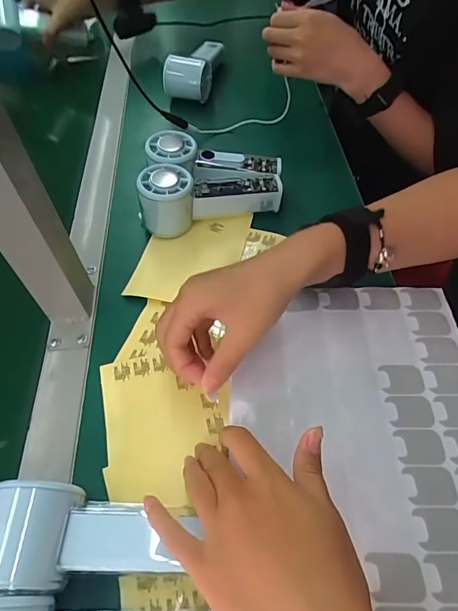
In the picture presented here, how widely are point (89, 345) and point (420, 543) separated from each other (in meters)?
0.300

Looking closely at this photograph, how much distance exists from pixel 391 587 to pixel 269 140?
522 millimetres

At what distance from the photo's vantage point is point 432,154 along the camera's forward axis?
0.589 meters

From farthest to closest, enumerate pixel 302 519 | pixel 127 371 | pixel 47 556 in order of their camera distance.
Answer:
pixel 127 371, pixel 47 556, pixel 302 519

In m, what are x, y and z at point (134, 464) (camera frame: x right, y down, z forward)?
(-0.073, 0.123, 0.313)

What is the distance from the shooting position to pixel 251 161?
463 mm

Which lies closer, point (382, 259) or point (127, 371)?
point (382, 259)

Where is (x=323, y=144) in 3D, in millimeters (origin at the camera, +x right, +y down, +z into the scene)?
(135, -230, 577)

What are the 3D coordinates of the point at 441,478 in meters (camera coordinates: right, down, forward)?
(0.149, 0.122, 0.285)

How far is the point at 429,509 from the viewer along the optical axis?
0.272m

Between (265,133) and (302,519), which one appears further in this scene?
(265,133)

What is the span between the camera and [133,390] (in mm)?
347

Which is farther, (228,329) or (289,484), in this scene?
(228,329)

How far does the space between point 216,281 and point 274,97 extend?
14.08 inches

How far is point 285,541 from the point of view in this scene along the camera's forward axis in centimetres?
20.1

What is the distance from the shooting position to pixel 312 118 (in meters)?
0.559

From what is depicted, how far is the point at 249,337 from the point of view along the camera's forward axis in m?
0.290

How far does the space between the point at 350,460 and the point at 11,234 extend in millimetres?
296

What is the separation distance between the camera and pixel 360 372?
0.333m

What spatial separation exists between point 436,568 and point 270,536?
0.127 meters

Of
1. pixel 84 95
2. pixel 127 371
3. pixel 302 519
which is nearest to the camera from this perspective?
pixel 302 519

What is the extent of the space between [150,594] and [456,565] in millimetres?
195

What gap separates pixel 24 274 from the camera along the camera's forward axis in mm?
334
